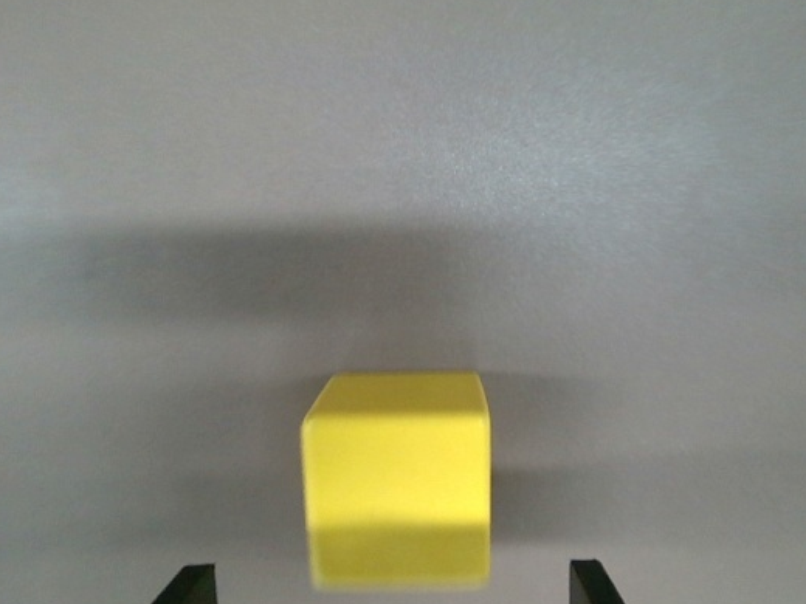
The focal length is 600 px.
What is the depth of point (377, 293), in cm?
19.1
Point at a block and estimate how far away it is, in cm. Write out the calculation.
Pixel: (396, 476)
Edge pixels: (303, 480), (490, 480)
Apparent size = 490 - 303 = 187 px
Physical size ≈ 4.7 cm
Distance = focal length × physical size / apparent size = 600 × 4.7 / 187 = 15.1 cm
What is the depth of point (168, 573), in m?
0.214
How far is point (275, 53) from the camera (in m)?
0.177
